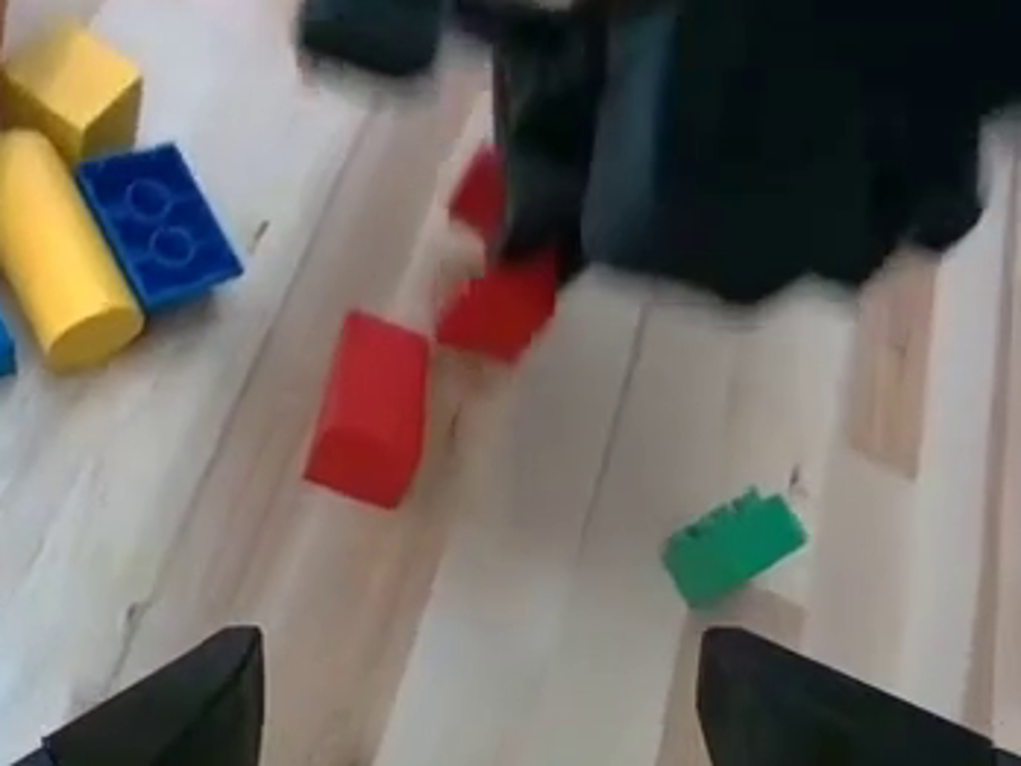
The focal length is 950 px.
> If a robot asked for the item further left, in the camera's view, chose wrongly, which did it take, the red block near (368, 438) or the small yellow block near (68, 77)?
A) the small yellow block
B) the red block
B)
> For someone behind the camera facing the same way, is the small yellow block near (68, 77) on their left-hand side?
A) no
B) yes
B)
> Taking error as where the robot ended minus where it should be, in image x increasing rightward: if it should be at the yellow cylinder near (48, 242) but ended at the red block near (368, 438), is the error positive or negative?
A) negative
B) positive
B)
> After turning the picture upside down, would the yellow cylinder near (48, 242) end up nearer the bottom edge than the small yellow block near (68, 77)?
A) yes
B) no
B)
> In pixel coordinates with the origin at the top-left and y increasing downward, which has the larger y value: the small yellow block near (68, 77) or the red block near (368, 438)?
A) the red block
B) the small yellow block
A)
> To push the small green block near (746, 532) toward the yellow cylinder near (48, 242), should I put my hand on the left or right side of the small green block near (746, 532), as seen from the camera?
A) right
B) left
A)
